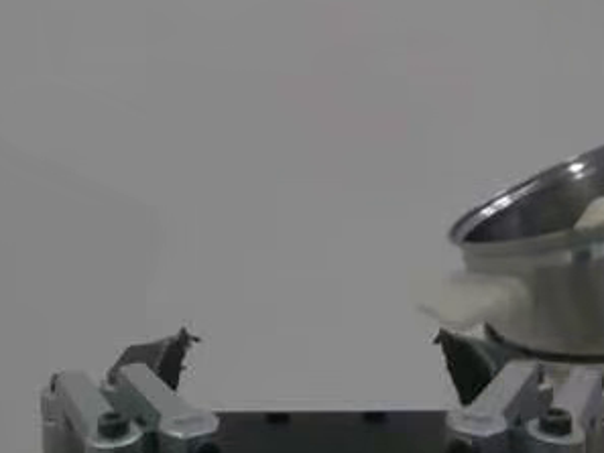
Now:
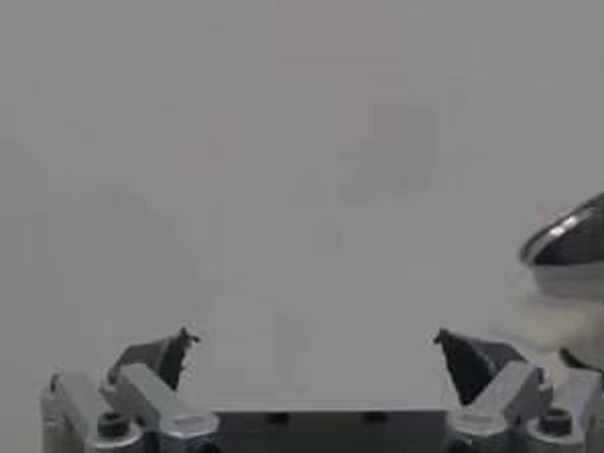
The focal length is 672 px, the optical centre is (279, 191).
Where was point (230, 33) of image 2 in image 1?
[176, 5]
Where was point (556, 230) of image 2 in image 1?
[487, 210]
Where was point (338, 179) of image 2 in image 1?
[282, 156]
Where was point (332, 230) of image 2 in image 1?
[274, 206]
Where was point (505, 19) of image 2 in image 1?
[452, 1]
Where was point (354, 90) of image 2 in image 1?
[300, 67]
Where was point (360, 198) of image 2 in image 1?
[304, 175]
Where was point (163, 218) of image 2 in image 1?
[103, 190]
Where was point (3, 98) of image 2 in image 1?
out of view
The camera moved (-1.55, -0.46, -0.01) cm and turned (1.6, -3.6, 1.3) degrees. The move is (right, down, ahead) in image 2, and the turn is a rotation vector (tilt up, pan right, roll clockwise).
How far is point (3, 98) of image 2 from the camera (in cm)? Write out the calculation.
Match in image 1: out of view, so can't triangulate
Estimated depth ≈ 62.5 cm
